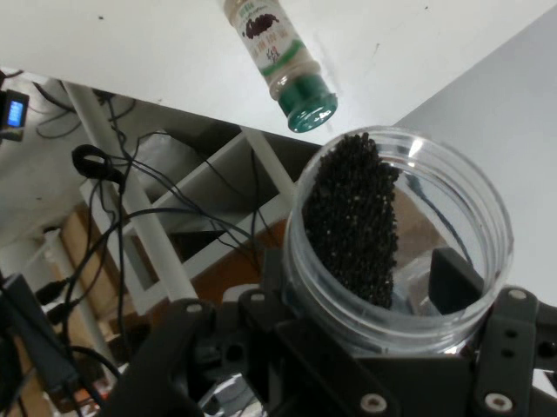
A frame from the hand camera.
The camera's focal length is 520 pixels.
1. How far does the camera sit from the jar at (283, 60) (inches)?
It's 13.4in away.
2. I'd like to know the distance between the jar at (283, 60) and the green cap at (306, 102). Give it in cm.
3.3cm or so.
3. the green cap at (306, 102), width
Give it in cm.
roughly 3.2cm
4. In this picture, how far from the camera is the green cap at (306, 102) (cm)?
Roughly 33.2cm from the viewpoint.
